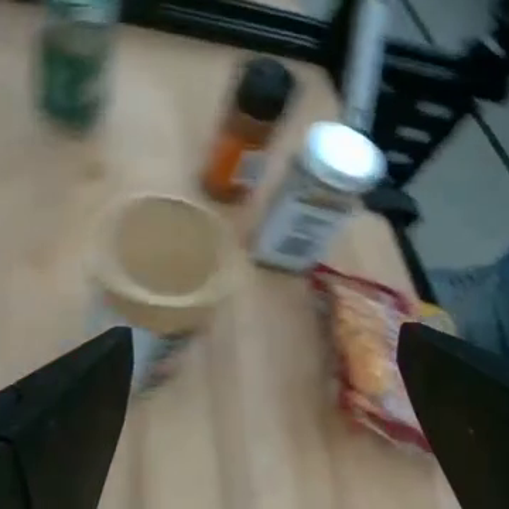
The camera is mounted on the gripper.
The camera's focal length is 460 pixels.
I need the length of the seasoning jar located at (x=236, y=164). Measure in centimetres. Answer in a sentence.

Along its longest axis, the seasoning jar located at (x=236, y=164) measures 10.8 centimetres.

